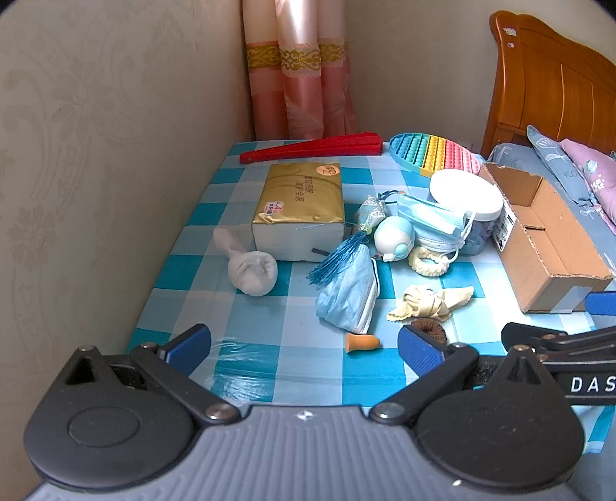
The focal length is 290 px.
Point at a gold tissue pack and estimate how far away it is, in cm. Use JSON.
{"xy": [300, 210], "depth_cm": 29.6}
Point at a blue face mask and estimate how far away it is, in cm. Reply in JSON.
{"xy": [349, 297], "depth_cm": 25.6}
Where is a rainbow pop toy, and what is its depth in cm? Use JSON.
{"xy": [435, 154], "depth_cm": 50.9}
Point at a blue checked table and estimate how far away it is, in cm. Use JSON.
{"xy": [269, 347], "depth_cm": 25.3}
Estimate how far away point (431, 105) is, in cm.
106.0
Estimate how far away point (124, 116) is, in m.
0.22
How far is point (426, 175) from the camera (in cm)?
46.5
